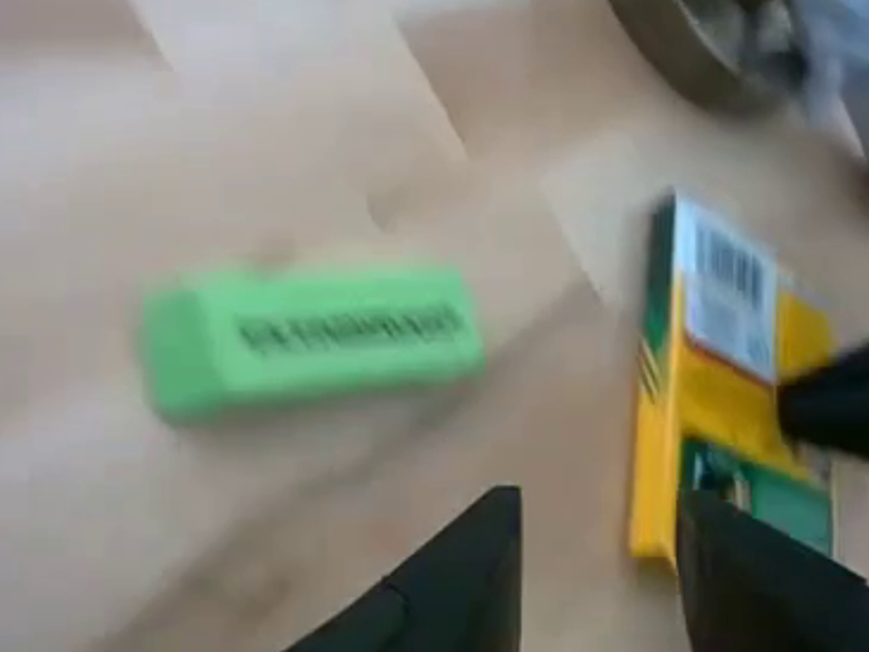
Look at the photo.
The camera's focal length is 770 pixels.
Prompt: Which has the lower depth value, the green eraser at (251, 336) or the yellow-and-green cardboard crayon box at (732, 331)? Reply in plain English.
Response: The nearer to the camera, of the green eraser at (251, 336) and the yellow-and-green cardboard crayon box at (732, 331), is the green eraser.

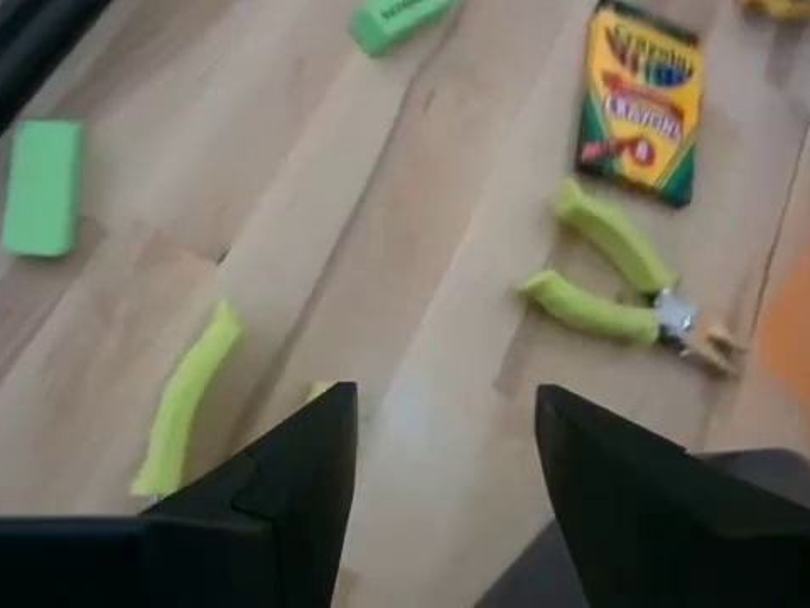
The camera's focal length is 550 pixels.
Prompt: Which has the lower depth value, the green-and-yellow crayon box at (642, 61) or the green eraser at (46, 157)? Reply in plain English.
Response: The nearer to the camera, of the green-and-yellow crayon box at (642, 61) and the green eraser at (46, 157), is the green eraser.

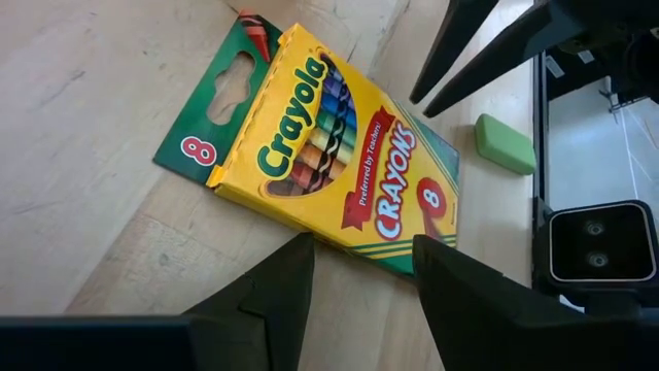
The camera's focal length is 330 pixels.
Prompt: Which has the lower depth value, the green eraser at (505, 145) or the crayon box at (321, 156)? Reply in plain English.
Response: The nearer to the camera, of the green eraser at (505, 145) and the crayon box at (321, 156), is the crayon box.

